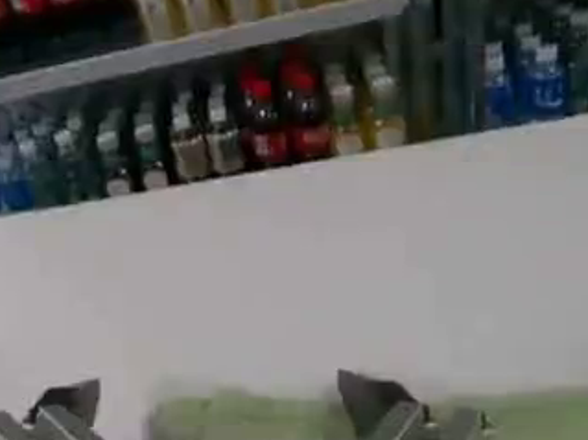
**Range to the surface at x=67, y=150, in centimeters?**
109.7 centimeters.

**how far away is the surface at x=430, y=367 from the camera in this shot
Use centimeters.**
23.3 centimeters.

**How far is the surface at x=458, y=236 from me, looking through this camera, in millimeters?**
302 millimeters.

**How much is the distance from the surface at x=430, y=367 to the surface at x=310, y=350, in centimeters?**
4.5 centimeters.

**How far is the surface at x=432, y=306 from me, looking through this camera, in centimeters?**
26.2 centimeters.

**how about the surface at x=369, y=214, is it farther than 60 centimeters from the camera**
No.

